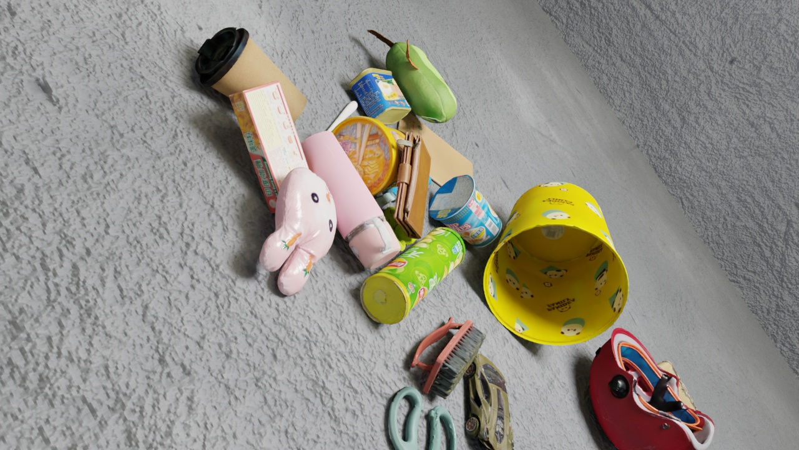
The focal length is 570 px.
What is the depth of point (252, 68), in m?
0.74
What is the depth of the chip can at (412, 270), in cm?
83.5
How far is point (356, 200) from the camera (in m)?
0.75
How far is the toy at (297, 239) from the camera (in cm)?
70.1
